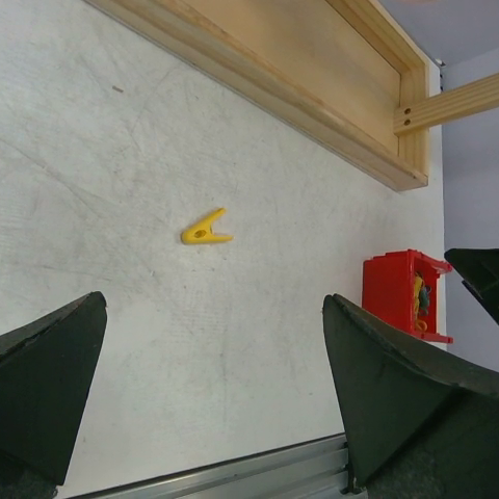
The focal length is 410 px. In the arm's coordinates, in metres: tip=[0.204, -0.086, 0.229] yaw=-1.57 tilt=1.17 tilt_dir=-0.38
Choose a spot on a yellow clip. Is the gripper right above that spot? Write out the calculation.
Yellow clip: at (201, 233)
Going straight down, the gripper lands at: (39, 304)
Gap right in the picture ≈ 0.144 m
Gap up in the picture ≈ 0.073 m
Picture right, in the arm's axes = (cos(yaw), sin(yaw)) = (cos(-1.57), sin(-1.57)) = (0.001, -1.000)
Picture up, in the arm's axes = (-sin(yaw), cos(yaw)) = (1.000, 0.001)
Move = gap right * picture right + gap up * picture up = 0.144 * (0.001, -1.000) + 0.073 * (1.000, 0.001) = (0.073, -0.144) m
Goal = tip + move = (0.204, -0.086) + (0.073, -0.144) = (0.277, -0.230) m
Length of the move = sqrt(0.073^2 + (-0.144)^2) = 0.161 m
Lined up (within 0.02 m)? 0.161 >= 0.02, so no
